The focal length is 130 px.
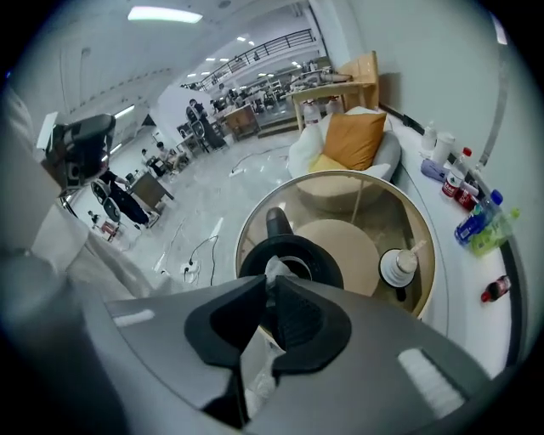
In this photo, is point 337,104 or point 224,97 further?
point 224,97

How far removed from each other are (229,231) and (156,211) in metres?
2.056

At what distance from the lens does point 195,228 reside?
133.9 centimetres

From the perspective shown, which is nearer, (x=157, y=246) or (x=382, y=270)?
(x=382, y=270)

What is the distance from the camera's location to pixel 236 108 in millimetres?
2850

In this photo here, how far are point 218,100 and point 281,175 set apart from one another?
457.6cm

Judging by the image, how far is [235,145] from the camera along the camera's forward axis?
3013mm

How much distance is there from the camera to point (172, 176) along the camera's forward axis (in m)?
3.737

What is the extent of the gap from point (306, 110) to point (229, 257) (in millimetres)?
2261

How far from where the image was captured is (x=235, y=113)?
2641 mm

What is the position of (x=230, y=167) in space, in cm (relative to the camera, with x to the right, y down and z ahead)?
(-72.6, -77.7, 209.8)

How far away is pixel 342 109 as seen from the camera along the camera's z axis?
1594mm

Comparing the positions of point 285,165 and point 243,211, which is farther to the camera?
point 285,165

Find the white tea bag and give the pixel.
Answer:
(260,381)

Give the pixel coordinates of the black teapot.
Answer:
(327,262)

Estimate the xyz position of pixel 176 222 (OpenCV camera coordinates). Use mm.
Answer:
(-1406, 140, 1618)

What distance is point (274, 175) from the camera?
145.4cm

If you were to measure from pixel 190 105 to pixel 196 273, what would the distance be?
3671 mm

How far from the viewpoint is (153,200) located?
6.210ft
